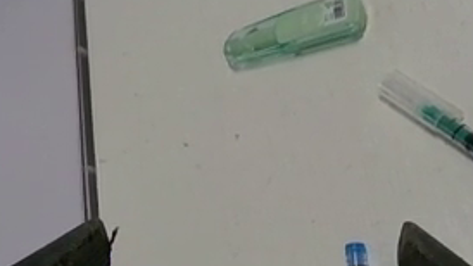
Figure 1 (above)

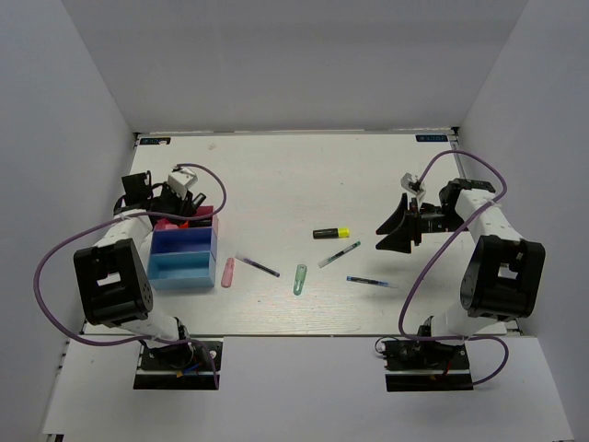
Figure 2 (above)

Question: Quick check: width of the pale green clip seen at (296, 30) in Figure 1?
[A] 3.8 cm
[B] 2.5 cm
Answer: B

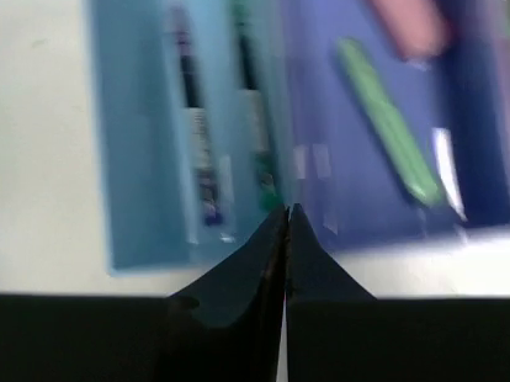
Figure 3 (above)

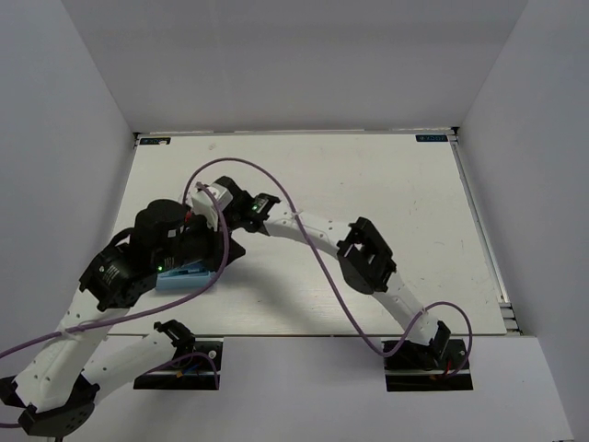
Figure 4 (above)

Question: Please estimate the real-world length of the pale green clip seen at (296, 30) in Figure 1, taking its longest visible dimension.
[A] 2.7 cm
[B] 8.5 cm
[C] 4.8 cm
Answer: B

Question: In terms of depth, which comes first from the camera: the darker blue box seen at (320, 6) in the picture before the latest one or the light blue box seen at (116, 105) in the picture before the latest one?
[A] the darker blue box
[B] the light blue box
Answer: B

